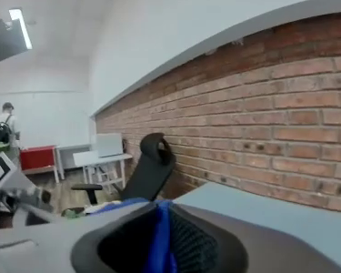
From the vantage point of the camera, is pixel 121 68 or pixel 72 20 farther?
pixel 72 20

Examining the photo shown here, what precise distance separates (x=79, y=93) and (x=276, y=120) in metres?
3.94

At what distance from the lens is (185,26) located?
56.8cm

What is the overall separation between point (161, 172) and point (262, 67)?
0.69 metres

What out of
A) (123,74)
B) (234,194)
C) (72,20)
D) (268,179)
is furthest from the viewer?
(72,20)

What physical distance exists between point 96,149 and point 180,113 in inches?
46.25

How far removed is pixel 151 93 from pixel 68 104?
3.05m

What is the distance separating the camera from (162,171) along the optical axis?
73.3 cm

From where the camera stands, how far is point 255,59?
48.6 cm

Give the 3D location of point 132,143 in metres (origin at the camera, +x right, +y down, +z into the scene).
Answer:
(-0.417, 0.075, 1.472)

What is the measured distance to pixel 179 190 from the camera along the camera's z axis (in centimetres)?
92.2

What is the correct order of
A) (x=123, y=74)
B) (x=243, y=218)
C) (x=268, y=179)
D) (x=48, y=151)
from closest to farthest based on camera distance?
(x=243, y=218), (x=268, y=179), (x=123, y=74), (x=48, y=151)

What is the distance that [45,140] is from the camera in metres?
2.60

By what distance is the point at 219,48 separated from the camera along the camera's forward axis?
0.60 metres

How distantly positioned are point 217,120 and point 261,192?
383mm

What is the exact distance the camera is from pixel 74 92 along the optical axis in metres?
3.01

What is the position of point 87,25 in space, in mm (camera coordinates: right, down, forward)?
(-1505, -2061, 1903)

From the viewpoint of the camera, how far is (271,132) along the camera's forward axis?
1.562 feet

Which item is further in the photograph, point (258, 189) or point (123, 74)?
point (123, 74)

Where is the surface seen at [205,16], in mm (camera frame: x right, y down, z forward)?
(157, -508, 474)

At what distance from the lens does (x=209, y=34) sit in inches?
19.00

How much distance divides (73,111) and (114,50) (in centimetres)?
245.6

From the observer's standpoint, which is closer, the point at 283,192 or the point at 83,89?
the point at 283,192
